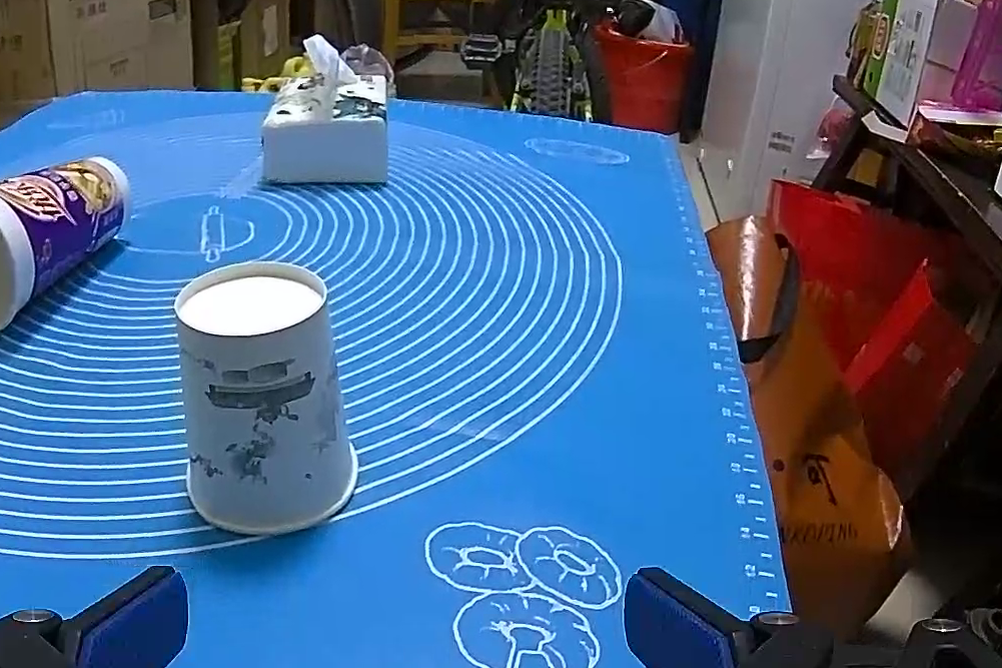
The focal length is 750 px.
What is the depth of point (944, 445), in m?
0.609
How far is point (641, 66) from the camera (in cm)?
201.1
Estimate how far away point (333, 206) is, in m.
0.498
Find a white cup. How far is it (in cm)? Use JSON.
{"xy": [271, 462], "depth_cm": 25.0}
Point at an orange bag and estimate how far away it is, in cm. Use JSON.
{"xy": [839, 512], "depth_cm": 63.8}
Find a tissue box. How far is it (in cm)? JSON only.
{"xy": [321, 127], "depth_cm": 50.3}
